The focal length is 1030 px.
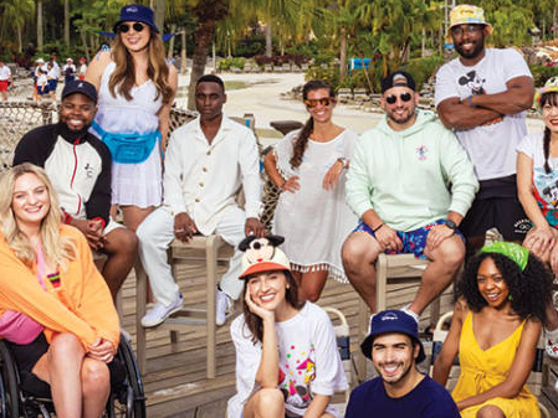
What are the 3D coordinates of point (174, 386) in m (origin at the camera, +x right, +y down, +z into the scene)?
(-0.52, 0.88, 5.10)

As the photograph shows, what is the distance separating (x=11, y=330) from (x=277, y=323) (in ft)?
3.17

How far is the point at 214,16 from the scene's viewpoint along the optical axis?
18.8 metres

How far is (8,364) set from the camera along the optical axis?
11.7 ft

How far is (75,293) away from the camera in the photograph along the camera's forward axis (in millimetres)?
3832

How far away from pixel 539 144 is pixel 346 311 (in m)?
2.26

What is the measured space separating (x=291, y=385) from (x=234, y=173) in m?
1.97

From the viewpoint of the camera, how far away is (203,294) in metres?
7.02

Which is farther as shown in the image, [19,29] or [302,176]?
[19,29]

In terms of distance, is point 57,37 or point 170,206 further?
point 57,37

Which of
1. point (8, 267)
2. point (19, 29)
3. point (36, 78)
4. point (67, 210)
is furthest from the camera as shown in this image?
point (19, 29)

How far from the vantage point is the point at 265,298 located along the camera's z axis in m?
3.56

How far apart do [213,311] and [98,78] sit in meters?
1.36

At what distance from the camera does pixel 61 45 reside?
58.4 m

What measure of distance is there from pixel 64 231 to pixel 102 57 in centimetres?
180

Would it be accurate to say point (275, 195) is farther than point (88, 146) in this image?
Yes

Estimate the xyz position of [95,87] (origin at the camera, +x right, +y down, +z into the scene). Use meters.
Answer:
(-0.89, -0.59, 5.13)

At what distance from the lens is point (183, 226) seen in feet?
17.2

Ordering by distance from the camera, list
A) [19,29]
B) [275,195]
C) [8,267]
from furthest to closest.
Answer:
[19,29], [275,195], [8,267]

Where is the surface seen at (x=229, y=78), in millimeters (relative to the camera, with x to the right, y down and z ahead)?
(-2627, -6950, 55802)

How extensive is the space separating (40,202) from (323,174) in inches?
70.9

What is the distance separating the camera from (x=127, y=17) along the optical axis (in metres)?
5.35

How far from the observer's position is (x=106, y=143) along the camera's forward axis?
5.29m
